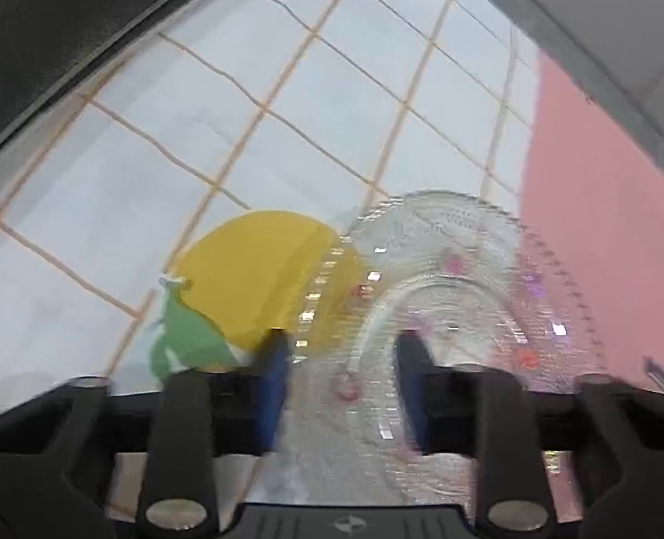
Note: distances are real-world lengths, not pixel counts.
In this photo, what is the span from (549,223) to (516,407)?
7.80 inches

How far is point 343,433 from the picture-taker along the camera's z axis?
0.572 ft

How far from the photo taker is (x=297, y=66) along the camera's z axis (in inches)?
8.35

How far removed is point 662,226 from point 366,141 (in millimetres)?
241

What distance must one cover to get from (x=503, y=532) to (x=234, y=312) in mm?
122

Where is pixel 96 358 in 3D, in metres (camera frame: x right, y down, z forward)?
(-0.062, 0.025, 0.144)

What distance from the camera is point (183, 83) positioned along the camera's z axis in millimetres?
182

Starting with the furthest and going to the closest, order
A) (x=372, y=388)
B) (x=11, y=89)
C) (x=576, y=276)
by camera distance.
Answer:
1. (x=576, y=276)
2. (x=372, y=388)
3. (x=11, y=89)

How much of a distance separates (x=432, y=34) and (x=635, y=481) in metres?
0.247

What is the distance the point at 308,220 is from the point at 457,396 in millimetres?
101

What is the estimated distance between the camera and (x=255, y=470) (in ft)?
0.522

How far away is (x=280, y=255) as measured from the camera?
18.4 cm

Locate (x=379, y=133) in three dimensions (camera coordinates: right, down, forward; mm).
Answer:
(18, -53, 224)

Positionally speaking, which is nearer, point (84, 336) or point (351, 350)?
point (84, 336)

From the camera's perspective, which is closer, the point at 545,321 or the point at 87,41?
the point at 87,41

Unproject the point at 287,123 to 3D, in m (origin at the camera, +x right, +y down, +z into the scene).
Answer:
(-0.016, -0.051, 0.201)

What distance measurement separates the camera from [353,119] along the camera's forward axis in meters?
0.219

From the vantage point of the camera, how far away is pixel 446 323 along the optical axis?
0.687 ft

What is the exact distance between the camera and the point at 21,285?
0.138 metres

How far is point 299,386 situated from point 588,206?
205 mm

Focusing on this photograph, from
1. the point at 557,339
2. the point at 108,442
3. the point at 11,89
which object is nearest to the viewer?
the point at 108,442

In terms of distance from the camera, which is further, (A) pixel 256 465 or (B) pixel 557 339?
(B) pixel 557 339

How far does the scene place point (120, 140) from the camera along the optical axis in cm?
16.5
